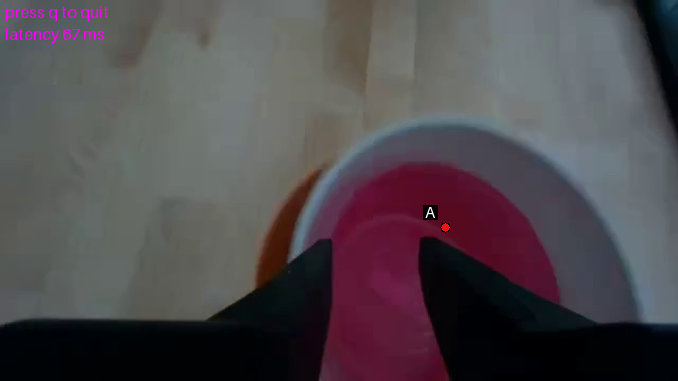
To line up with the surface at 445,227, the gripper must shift right.
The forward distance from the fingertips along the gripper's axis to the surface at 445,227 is 3.3 in.
